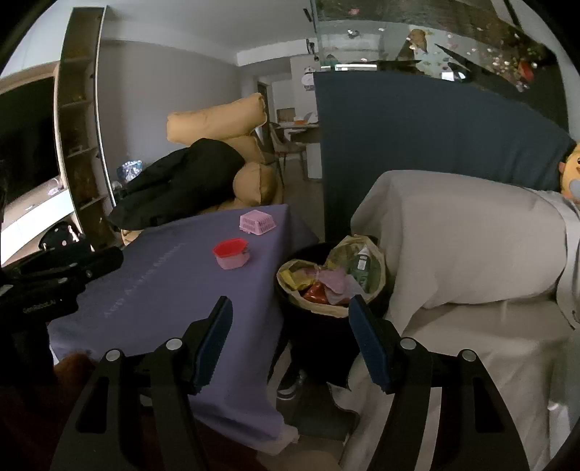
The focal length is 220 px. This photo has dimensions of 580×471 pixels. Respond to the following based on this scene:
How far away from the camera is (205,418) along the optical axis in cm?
17.3

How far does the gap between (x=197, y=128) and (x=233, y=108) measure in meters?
0.241

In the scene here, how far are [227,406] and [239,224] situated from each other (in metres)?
0.465

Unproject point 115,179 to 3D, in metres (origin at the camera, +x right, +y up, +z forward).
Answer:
(-1.824, 0.670, 1.736)

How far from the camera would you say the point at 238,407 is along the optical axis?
7.33 inches

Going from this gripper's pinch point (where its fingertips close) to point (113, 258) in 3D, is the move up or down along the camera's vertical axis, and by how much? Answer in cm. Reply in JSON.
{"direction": "up", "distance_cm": 2.6}

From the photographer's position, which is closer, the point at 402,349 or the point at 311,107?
the point at 402,349

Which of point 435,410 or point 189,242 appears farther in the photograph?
point 189,242

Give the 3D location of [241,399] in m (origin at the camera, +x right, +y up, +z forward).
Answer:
(-0.054, -0.170, 0.198)

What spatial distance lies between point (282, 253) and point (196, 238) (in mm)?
245

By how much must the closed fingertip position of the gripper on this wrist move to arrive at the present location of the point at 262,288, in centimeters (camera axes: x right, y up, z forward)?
(-4.6, -3.4, 21.7)

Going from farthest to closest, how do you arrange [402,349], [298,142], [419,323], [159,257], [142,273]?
1. [298,142]
2. [159,257]
3. [142,273]
4. [419,323]
5. [402,349]

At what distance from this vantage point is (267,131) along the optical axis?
3402 millimetres

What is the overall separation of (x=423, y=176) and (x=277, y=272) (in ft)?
1.130

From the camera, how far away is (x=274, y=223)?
53.0 centimetres

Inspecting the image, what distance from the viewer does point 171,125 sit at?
109.7 cm

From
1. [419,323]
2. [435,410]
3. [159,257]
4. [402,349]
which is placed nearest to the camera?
[402,349]

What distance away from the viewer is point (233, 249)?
42.5cm

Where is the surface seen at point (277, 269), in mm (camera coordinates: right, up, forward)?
(-25, -48, 422)

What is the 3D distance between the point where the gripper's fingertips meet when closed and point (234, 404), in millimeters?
155

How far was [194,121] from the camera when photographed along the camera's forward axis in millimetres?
1098

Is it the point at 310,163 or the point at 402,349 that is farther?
the point at 310,163

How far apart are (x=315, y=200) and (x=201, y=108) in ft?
7.895

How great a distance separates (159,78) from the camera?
6.292ft

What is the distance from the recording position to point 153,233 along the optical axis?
0.646 metres

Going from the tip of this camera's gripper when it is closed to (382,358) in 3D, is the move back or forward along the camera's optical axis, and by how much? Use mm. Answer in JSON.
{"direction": "back", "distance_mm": 55}

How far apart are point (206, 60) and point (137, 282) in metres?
4.057
